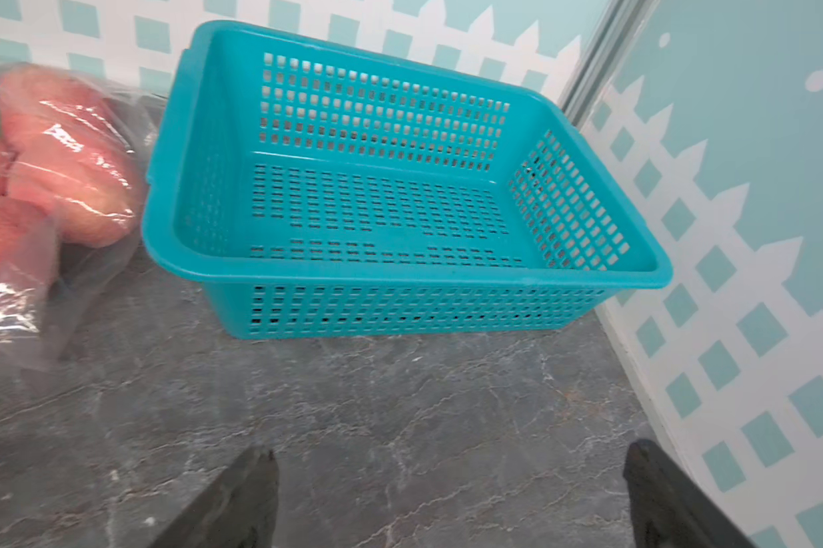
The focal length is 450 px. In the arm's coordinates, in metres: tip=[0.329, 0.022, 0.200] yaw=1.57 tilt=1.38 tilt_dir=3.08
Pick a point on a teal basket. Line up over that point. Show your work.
Teal basket: at (375, 193)
Going straight down, the gripper lands: below the picture
Gap right in the picture ≈ -0.026 m
Gap up in the picture ≈ 0.337 m
Picture right, in the arm's axes = (cos(yaw), sin(yaw)) = (cos(1.57), sin(1.57)) = (0.001, 1.000)
Picture up, in the arm's axes = (-sin(yaw), cos(yaw)) = (-1.000, 0.001)
Move = gap right × picture right + gap up × picture up = -0.026 × (0.001, 1.000) + 0.337 × (-1.000, 0.001) = (-0.337, -0.026) m
Target = tip + move = (0.329, 0.022) + (-0.337, -0.026) = (-0.008, -0.004) m
Distance to move = √((-0.337)² + (-0.026)²) = 0.338 m
Lined up before the move (within 0.02 m)? 0.338 ≥ 0.02, so no
